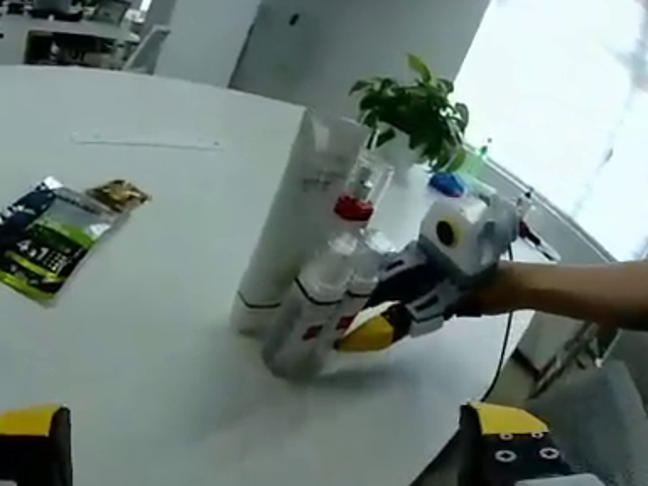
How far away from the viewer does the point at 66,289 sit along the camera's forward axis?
230 millimetres

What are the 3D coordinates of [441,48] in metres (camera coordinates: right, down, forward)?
(0.946, -1.462, 2.335)

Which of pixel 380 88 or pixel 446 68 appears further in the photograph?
pixel 446 68

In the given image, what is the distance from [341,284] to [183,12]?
292.9 cm

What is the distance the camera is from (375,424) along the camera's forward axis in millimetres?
268

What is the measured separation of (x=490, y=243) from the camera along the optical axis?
293 mm

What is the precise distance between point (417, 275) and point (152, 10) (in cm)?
326.8

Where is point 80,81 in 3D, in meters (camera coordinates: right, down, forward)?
(-0.589, -0.413, 0.671)

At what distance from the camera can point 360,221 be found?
27.6 cm

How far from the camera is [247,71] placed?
3.594 meters

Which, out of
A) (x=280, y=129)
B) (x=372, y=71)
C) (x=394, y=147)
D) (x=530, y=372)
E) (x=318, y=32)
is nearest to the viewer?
(x=280, y=129)

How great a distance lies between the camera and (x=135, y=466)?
156mm

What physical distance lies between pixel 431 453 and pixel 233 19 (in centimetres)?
320.8

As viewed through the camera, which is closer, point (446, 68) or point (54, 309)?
point (54, 309)

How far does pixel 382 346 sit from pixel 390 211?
19.04 inches

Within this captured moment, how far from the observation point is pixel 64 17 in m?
1.893

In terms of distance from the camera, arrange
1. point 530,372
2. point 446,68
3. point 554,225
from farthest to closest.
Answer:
point 446,68 → point 530,372 → point 554,225

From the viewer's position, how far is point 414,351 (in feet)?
1.226

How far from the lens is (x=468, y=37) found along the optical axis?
2.192m

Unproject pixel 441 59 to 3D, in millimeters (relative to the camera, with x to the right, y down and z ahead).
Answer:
(933, -1362, 2352)

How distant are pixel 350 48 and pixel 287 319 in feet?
10.204

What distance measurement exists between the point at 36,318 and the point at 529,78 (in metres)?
2.729

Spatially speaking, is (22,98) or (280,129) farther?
(280,129)
